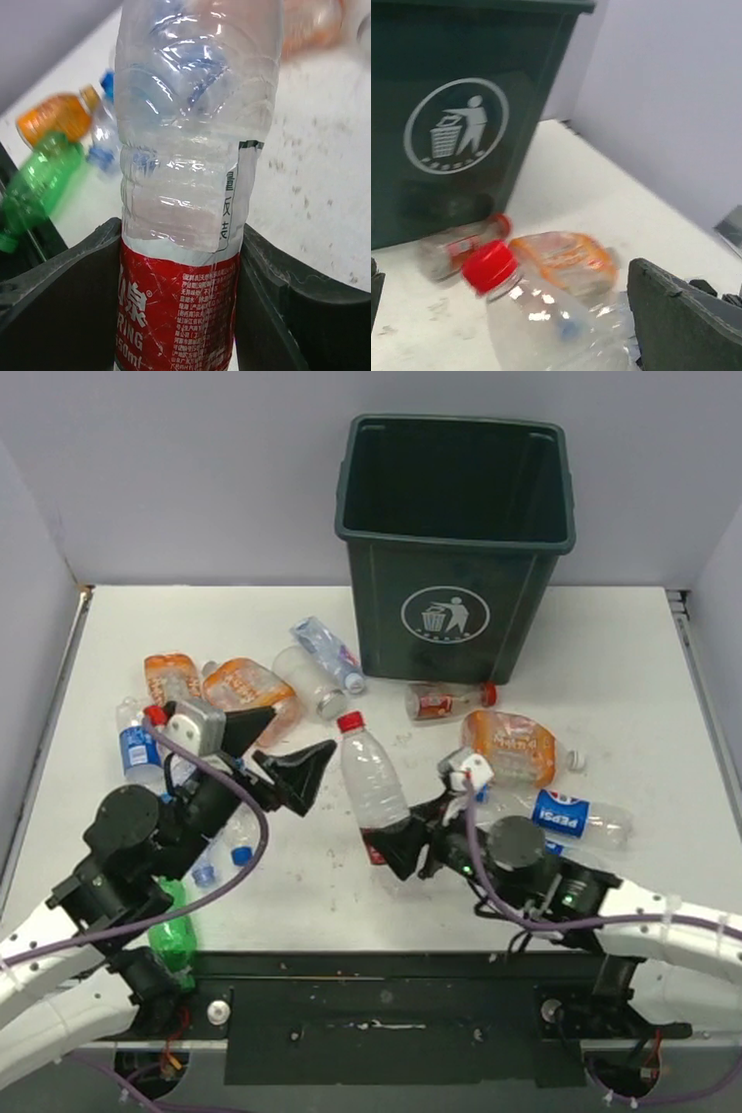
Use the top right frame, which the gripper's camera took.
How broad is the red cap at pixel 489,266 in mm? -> 30 mm
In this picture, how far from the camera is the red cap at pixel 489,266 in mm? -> 233 mm
